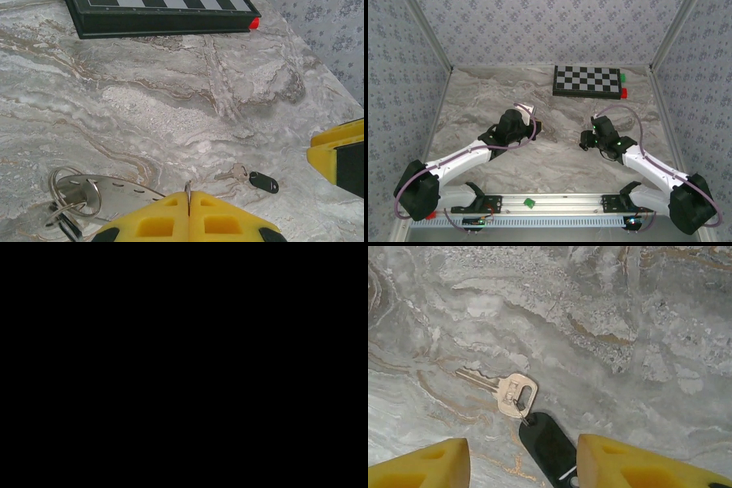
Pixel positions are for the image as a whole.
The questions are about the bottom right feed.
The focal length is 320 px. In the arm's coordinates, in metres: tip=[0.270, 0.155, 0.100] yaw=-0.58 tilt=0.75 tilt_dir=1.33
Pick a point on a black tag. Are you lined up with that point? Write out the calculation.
Black tag: pixel (550, 453)
Spot straight below the gripper: (569, 434)
Error right in the image ≈ -0.011 m
Error up in the image ≈ -0.010 m
Image right, in the arm's axes = (cos(yaw), sin(yaw)) = (cos(-0.58), sin(-0.58)) = (0.836, -0.548)
Image up, in the arm's axes = (-sin(yaw), cos(yaw)) = (0.548, 0.836)
Move = error right × image right + error up × image up = -0.011 × (0.836, -0.548) + (-0.010) × (0.548, 0.836) = (-0.015, -0.002) m
New position = tip + move = (0.270, 0.155) + (-0.015, -0.002) = (0.255, 0.153) m
Distance to move = √((-0.015)² + (-0.002)²) = 0.015 m
Lined up (within 0.02 m)? 0.015 < 0.02, so yes
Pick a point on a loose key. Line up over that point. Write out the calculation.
Loose key: pixel (511, 394)
Spot straight below the gripper: (569, 434)
Error right in the image ≈ -0.033 m
Error up in the image ≈ 0.023 m
Image right, in the arm's axes = (cos(yaw), sin(yaw)) = (cos(-0.58), sin(-0.58)) = (0.836, -0.548)
Image up, in the arm's axes = (-sin(yaw), cos(yaw)) = (0.548, 0.836)
Move = error right × image right + error up × image up = -0.033 × (0.836, -0.548) + 0.023 × (0.548, 0.836) = (-0.015, 0.037) m
New position = tip + move = (0.270, 0.155) + (-0.015, 0.037) = (0.255, 0.192) m
Distance to move = √((-0.015)² + 0.037²) = 0.040 m
Lined up already (within 0.02 m)? 0.040 ≥ 0.02, so no
